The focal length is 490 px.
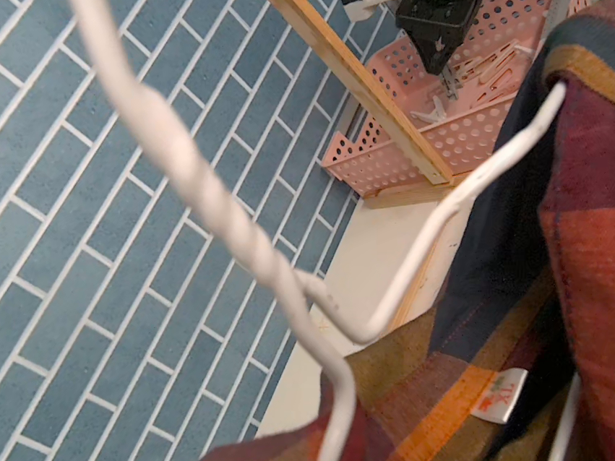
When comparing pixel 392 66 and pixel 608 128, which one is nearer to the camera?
pixel 608 128

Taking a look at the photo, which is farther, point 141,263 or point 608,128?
point 141,263

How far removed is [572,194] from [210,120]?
526mm

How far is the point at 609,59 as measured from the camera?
0.406 ft

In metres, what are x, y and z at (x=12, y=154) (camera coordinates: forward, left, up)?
(0.462, 0.292, 0.068)

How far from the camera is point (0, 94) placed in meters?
0.461

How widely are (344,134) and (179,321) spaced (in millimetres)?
342

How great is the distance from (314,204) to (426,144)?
194 millimetres

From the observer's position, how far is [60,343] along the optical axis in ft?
1.541

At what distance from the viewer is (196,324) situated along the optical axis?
0.561 meters

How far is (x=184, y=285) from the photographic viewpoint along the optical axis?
0.556 metres

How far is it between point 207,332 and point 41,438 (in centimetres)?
20.1

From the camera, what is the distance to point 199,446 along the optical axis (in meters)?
0.547

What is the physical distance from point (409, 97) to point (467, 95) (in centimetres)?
11.4

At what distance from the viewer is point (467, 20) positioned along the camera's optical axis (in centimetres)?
48.1

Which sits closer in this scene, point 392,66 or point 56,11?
point 56,11

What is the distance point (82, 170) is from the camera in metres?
0.501

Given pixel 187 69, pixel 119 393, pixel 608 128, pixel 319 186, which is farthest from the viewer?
pixel 319 186

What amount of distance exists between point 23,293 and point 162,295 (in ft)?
0.470

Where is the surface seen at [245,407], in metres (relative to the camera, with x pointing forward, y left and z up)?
(0.588, 0.080, -0.209)

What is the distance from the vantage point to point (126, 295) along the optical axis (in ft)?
1.689

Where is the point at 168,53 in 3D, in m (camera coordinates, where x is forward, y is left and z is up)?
(0.572, 0.165, 0.190)

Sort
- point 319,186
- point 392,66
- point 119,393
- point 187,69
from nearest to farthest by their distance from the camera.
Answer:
point 119,393 < point 187,69 < point 319,186 < point 392,66
